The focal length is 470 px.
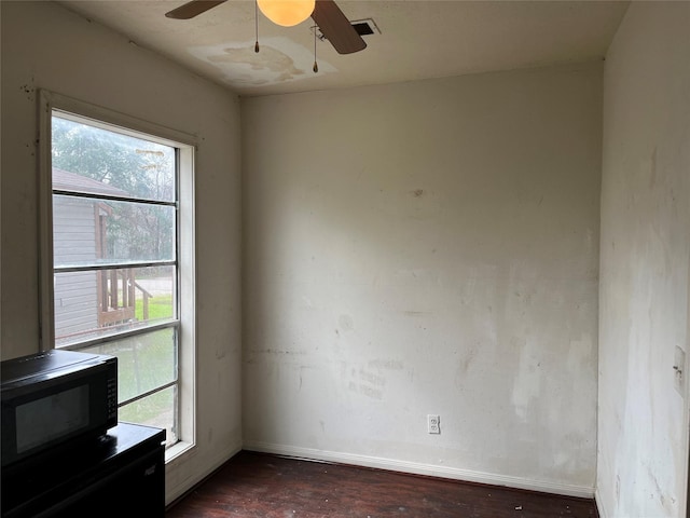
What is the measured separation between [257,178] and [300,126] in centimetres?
49

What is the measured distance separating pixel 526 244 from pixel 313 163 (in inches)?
59.7

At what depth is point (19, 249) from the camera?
1892 millimetres

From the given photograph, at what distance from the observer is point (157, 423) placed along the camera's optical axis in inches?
111

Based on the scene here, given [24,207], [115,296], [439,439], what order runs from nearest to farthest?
[24,207], [115,296], [439,439]

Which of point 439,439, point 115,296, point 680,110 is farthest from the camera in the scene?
point 439,439

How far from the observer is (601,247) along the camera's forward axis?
2715 mm

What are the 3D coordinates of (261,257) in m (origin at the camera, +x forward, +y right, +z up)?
(3.44, -0.61, 0.01)

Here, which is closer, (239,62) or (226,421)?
(239,62)

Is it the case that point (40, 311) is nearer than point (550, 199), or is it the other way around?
point (40, 311)

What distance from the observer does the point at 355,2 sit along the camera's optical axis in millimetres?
2039

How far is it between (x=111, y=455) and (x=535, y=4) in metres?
2.41

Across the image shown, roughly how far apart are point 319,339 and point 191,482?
3.94ft

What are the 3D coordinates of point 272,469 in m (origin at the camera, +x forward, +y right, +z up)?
(3.19, -0.49, -1.43)

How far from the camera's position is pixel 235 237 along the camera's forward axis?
3.40 meters

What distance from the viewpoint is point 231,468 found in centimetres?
320

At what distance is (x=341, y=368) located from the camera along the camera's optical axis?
3.28 metres

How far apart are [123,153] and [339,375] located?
1.95 meters

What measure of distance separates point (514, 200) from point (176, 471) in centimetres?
261

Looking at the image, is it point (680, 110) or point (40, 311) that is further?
point (40, 311)

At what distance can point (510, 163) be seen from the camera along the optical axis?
2.88 metres

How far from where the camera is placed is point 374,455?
10.5ft

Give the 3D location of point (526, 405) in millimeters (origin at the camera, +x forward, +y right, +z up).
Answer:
(2900, 1124, -904)
